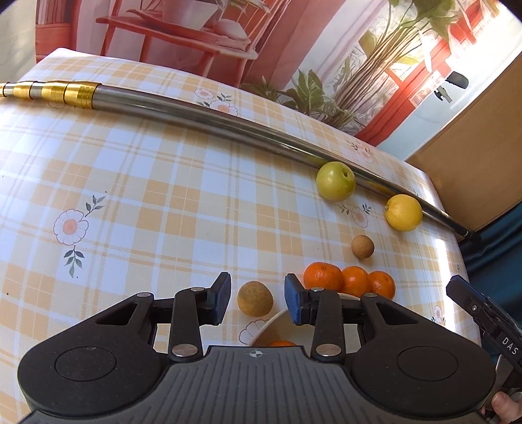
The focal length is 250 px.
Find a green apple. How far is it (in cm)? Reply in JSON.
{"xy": [335, 180], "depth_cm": 26.3}
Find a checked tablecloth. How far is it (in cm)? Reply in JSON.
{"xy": [146, 202], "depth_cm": 19.2}
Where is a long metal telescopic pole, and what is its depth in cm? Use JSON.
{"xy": [209, 119], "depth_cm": 24.1}
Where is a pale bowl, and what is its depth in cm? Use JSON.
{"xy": [268, 324], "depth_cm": 15.6}
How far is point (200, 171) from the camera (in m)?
0.230
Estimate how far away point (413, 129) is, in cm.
90.9
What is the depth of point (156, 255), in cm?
17.5
